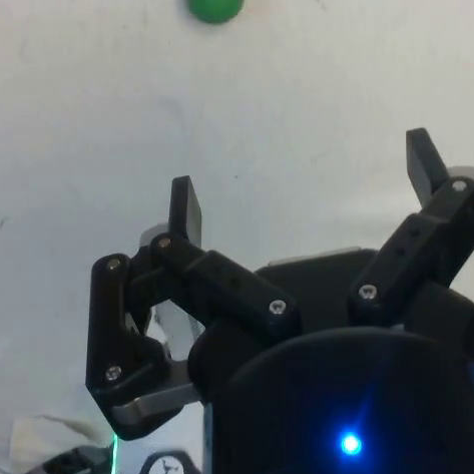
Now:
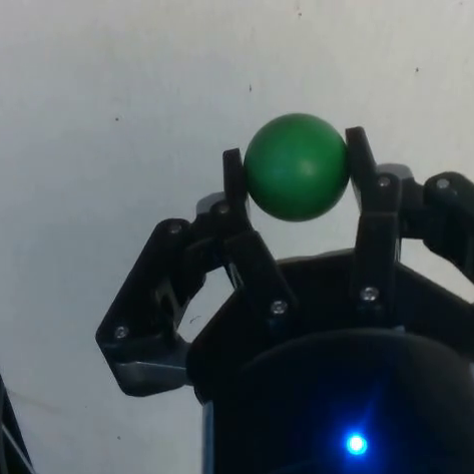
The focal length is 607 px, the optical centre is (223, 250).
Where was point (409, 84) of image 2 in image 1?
out of view
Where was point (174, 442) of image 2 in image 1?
[33, 358]
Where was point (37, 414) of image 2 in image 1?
out of view
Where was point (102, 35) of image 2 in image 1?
out of view
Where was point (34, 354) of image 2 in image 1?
out of view
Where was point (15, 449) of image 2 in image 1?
out of view
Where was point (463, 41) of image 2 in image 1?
out of view
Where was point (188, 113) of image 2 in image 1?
out of view
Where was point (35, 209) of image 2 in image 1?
out of view
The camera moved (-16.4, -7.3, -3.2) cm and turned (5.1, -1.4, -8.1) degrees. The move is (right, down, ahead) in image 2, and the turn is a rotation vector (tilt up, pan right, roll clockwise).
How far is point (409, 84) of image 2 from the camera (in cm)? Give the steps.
Match in image 1: out of view, so can't triangulate
Depth ≈ 47.2 cm
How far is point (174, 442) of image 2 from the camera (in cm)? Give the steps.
Match in image 1: (33, 358)
Lens distortion: small
Without the rotation = (33, 358) rotated by (-5.1, 1.4, 8.1) degrees = (29, 386)
Parallax in x = 29 - 174 = -145 px
Pixels from centre = 29 - 223 = -194 px
Depth = (focal length × move right - pixels from centre × move ahead) / parallax = (607 × (-16.4) - (-194) × (-3.2)) / (-145) = (-9954.8 - 620.8) / (-145) = -10575.6 / (-145) = 72.9 cm
